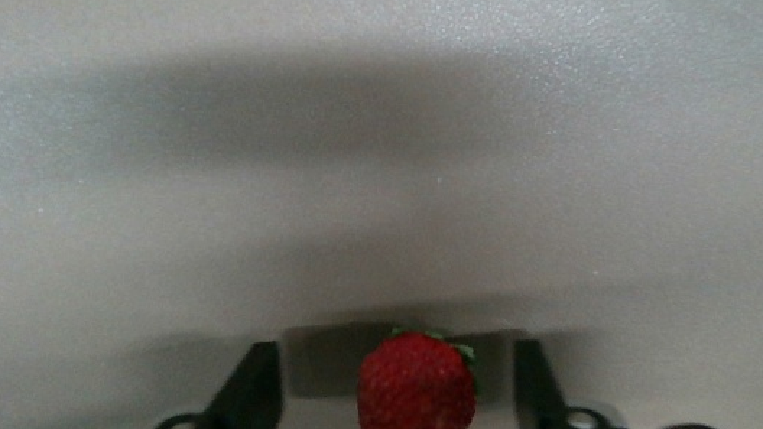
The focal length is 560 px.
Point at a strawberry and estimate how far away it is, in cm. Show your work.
Location: (416, 387)
Edge pixels: (359, 409), (475, 404)
Apparent size = √((475 - 359)² + (409 - 404)²) = 116 px
Actual size ≈ 2.9 cm
Distance = focal length × actual size / apparent size = 560 × 2.9 / 116 = 14.0 cm
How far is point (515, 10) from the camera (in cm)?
14.1
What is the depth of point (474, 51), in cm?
14.3
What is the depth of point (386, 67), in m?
0.143
